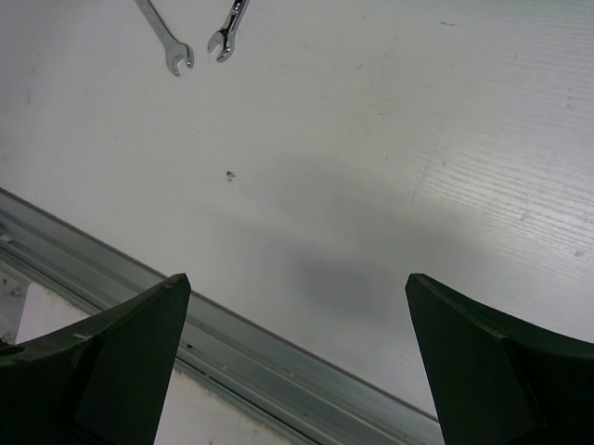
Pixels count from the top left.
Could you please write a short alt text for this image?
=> Wrist-camera view of a worn white work surface with two spanners at its top edge.
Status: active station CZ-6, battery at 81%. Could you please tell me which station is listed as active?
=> Station CZ-6
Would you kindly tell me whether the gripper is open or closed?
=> The gripper is open.
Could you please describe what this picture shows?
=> Two metal spanners lie near the top of a scuffed white surface, with a grey metal rail running diagonally across the lower part and two dark gripper fingers in the foreground.
Determine the left-right offset of the point at (278, 362) from the fingertips.
=> Left by 17 mm
